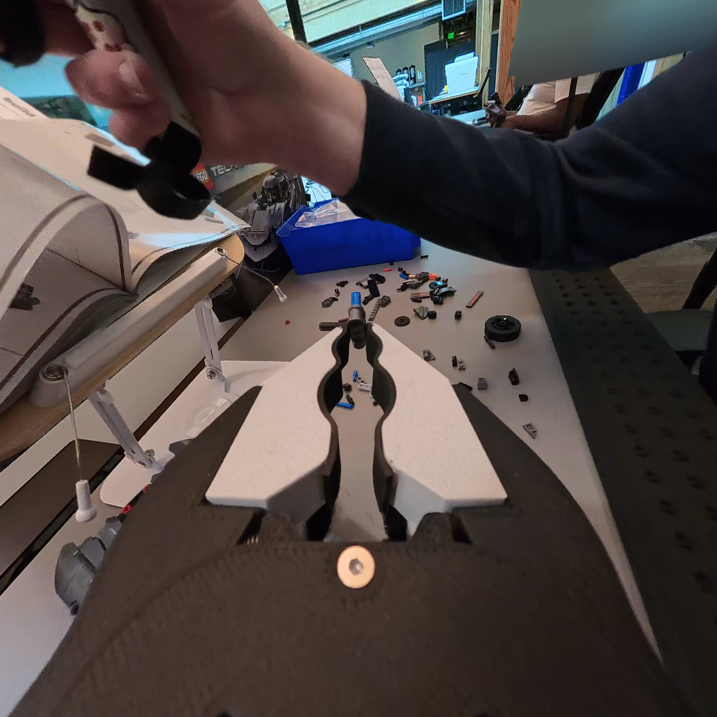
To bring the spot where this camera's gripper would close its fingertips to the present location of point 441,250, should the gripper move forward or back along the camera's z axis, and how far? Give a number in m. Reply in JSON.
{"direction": "forward", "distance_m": 0.489}

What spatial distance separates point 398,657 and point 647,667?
0.035 m

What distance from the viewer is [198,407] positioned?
39.8cm

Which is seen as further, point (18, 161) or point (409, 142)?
point (409, 142)

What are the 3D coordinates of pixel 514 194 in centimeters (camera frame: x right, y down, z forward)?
(13.3, -14.0, 25.6)

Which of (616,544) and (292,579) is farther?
(616,544)

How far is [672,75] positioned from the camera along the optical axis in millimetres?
234

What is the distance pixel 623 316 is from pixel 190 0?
0.457 meters

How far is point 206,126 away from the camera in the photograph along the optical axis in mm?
186

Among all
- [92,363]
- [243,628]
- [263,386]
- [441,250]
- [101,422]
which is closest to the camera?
[243,628]

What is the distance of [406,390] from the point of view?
93 mm

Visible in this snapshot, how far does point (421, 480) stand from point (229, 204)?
0.600m

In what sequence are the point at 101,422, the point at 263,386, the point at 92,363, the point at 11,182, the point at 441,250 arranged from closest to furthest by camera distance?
the point at 263,386
the point at 11,182
the point at 92,363
the point at 101,422
the point at 441,250

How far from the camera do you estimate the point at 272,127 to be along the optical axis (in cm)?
19.5

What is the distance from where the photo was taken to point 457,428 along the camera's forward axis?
80 mm

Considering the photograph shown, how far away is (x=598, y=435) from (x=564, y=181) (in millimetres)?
226

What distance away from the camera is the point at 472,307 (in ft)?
1.515

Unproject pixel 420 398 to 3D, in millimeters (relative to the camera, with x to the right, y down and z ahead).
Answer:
(18, 12, 89)

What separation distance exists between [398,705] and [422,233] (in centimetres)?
28.7

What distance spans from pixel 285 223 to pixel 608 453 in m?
0.677

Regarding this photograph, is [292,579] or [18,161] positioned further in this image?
[18,161]

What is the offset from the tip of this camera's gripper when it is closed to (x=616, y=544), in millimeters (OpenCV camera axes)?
(180, 146, 59)

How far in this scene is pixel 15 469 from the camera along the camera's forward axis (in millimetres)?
393

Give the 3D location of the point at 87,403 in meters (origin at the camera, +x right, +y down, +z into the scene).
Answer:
(-0.425, 0.071, 0.471)

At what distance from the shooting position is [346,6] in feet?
15.895

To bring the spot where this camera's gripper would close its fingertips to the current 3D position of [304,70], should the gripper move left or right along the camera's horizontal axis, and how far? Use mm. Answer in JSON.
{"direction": "left", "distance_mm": 33}

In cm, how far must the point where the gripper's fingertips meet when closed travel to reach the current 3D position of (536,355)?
29.8
